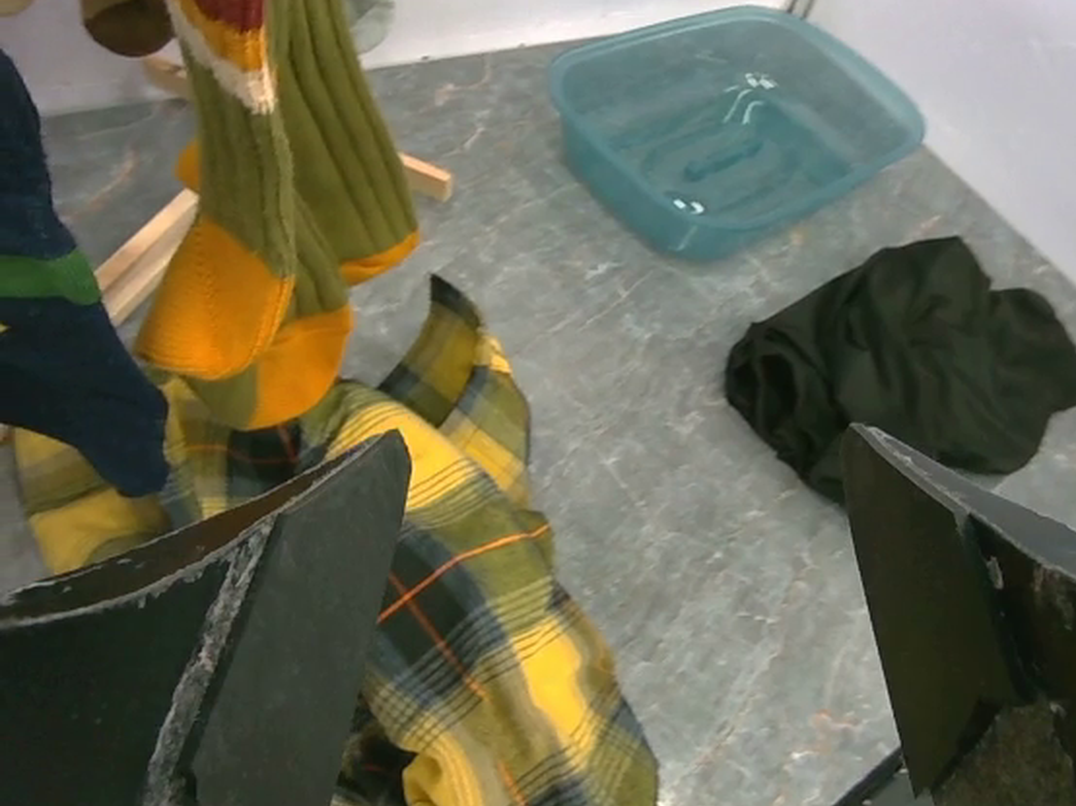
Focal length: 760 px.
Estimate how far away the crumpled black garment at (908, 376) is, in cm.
62.4
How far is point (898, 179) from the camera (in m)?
0.82
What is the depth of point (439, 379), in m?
0.52
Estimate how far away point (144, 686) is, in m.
0.07
